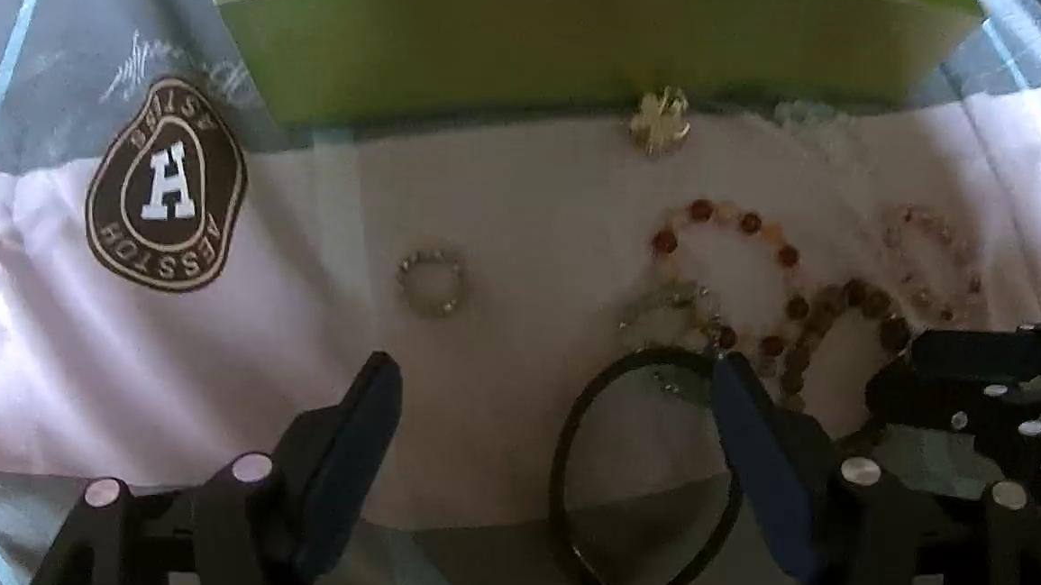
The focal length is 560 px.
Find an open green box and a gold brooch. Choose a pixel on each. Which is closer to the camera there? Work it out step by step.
Open green box: pixel (579, 41), depth ≈ 16.3 cm
Gold brooch: pixel (662, 121), depth ≈ 19.5 cm
Comparison: 16.3 < 19.5
Closer: open green box
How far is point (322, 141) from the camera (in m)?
0.183
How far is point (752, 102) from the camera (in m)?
0.215
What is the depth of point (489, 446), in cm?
15.6
